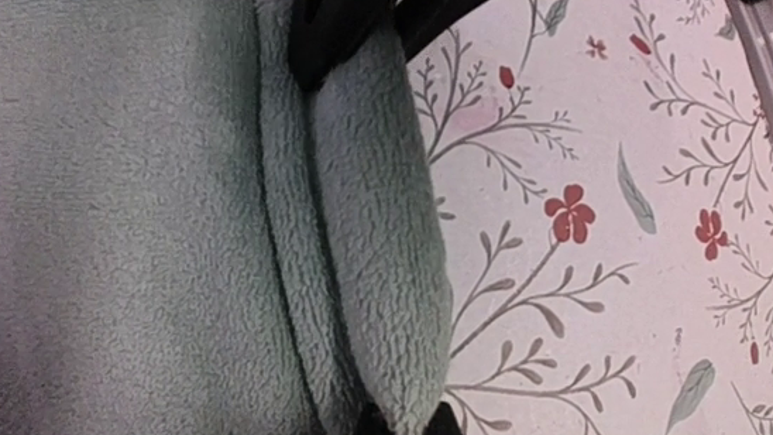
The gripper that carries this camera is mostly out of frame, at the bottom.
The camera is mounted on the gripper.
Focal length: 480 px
Is 3 centimetres more than the distance from the fingertips to the small sage-green terry towel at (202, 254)? -> no
